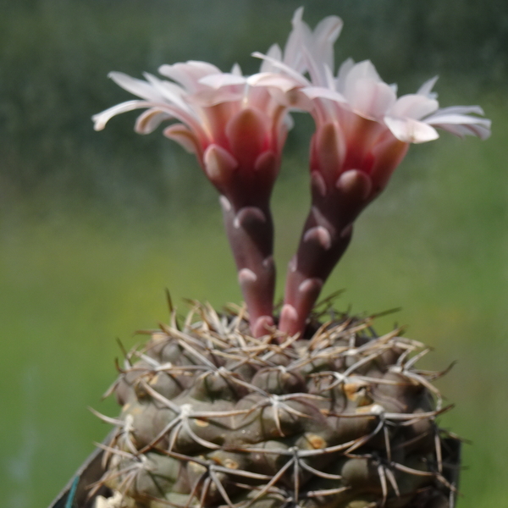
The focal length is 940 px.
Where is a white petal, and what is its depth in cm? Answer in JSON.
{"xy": [461, 124], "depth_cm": 15.5}
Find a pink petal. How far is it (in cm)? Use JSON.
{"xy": [328, 151], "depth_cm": 15.0}
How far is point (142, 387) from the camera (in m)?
0.149
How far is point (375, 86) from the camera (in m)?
0.140
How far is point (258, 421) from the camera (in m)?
0.140
